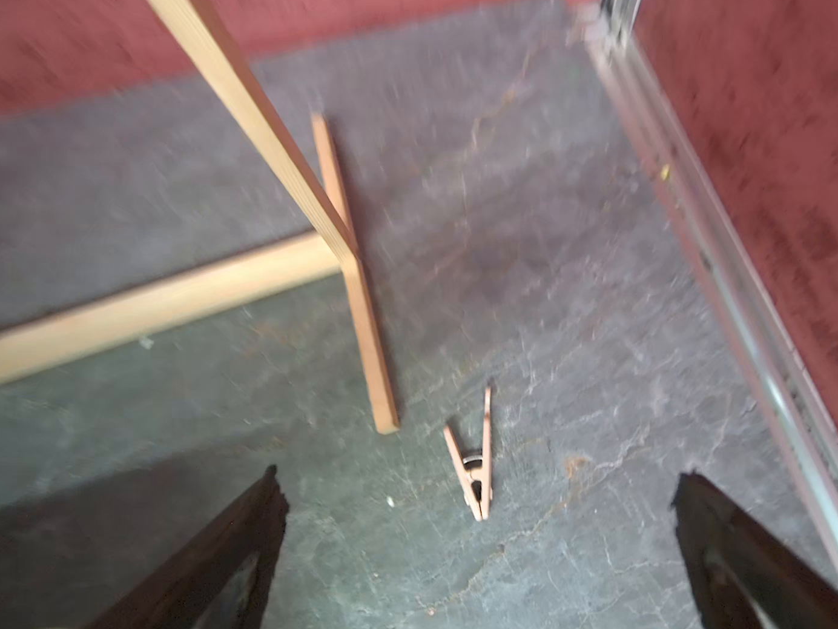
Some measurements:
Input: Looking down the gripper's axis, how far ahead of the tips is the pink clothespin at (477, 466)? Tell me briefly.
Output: I'd say 5 inches.
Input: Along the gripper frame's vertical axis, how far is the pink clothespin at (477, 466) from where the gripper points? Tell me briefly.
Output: You'd move 6 inches down.
